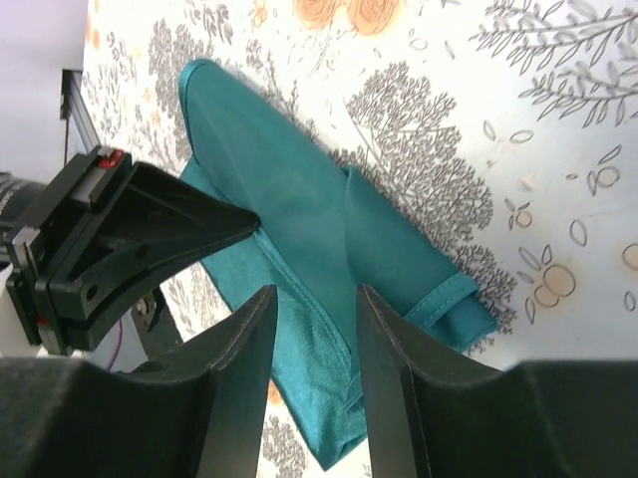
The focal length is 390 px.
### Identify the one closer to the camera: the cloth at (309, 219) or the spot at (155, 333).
cloth at (309, 219)

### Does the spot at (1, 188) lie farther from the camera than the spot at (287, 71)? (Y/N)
N

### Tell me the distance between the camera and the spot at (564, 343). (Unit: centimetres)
13.8

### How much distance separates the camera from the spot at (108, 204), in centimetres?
20.0

